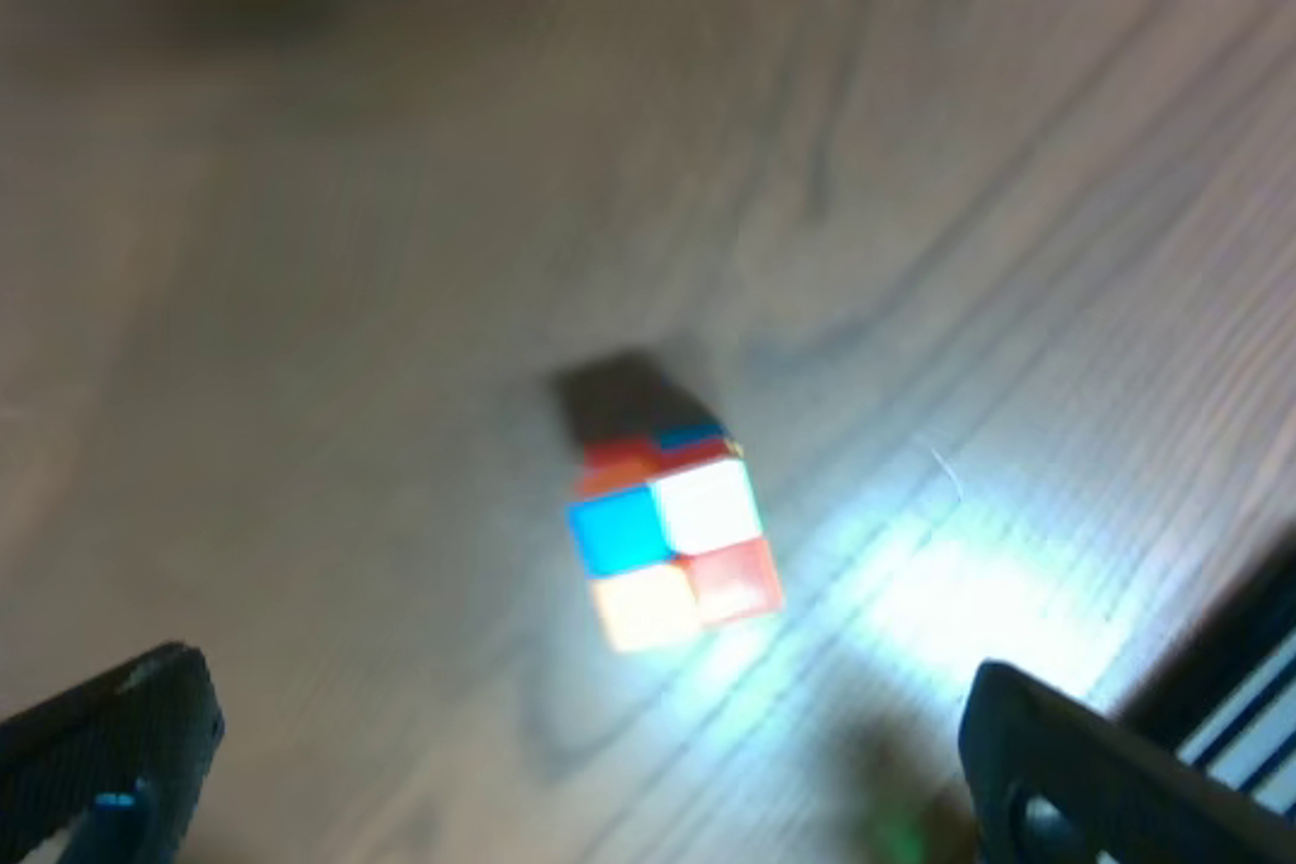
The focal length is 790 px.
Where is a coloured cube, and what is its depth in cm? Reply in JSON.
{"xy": [662, 515], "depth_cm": 22.6}
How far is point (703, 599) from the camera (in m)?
0.232
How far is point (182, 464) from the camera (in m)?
0.282
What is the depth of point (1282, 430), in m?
0.264
